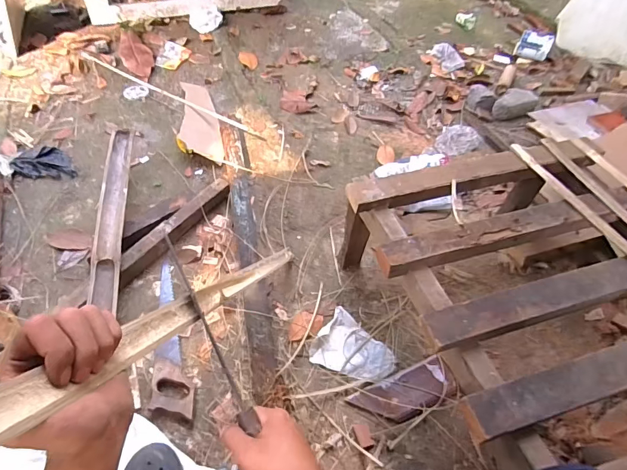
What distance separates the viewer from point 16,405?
214 mm

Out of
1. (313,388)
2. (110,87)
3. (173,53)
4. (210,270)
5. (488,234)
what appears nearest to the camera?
(488,234)

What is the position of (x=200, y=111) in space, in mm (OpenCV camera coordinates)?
(-412, -445, 1405)

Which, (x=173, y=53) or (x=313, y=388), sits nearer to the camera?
(x=313, y=388)

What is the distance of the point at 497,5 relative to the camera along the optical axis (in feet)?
6.965

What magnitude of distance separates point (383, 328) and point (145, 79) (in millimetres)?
1391

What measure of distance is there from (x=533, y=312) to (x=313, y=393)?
0.470 meters

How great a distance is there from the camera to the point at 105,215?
103.7cm

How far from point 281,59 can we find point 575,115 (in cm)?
114.1

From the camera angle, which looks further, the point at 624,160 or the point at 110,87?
the point at 110,87

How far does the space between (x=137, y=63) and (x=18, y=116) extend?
1.730 feet

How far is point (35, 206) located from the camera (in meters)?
1.181

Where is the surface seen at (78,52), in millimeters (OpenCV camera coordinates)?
(-1051, -817, 1692)

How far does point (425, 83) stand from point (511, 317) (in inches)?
49.10

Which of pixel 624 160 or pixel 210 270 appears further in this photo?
pixel 624 160

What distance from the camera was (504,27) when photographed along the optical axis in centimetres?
198.1

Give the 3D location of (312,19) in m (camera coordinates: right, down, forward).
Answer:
(-0.011, -1.112, 2.053)

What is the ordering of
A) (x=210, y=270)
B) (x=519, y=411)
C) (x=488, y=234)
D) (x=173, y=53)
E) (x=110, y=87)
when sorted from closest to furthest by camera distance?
(x=519, y=411), (x=488, y=234), (x=210, y=270), (x=110, y=87), (x=173, y=53)

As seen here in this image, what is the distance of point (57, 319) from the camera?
0.254m

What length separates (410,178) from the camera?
0.897 meters

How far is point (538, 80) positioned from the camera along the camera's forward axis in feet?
5.544

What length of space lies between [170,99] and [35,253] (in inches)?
31.26

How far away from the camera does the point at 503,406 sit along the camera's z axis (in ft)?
1.966
